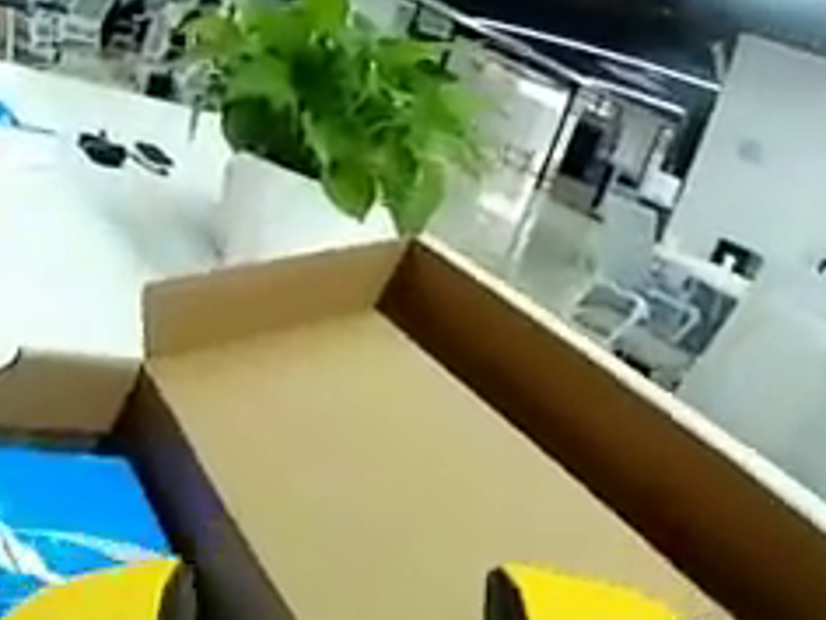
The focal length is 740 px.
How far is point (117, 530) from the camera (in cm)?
26.9
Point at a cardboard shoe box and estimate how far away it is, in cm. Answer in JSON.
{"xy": [358, 425], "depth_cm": 30.8}
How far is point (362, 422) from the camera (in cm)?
30.9
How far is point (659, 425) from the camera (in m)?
0.26
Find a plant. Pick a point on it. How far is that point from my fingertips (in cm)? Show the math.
Where the fingertips would meet: at (372, 537), depth ≈ 12.8 cm
Plant: at (358, 110), depth ≈ 74.2 cm
Forward = object depth − fingertip depth = 74.2 − 12.8 = 61.4 cm
Right of the fingertips ≈ 3.7 cm
Down from the fingertips ≈ -18.4 cm
Distance = √(forward² + right² + down²) = √(61.4² + 3.7² + (-18.4)²) = 64.2 cm
